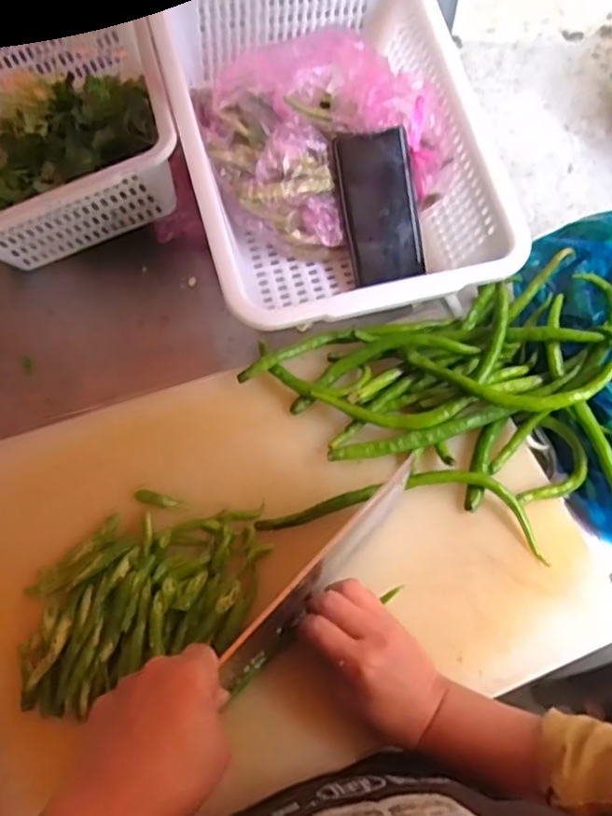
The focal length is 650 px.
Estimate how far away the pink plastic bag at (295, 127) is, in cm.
65.7
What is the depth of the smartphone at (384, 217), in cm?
66.0
